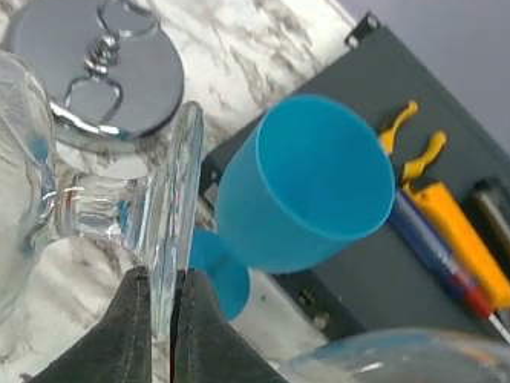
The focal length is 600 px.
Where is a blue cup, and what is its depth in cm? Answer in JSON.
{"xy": [308, 186], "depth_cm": 36.2}
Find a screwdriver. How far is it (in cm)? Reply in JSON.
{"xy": [431, 247], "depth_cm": 46.7}
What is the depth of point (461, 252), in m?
0.48
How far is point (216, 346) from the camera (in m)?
0.09
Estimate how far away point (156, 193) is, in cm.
13.3
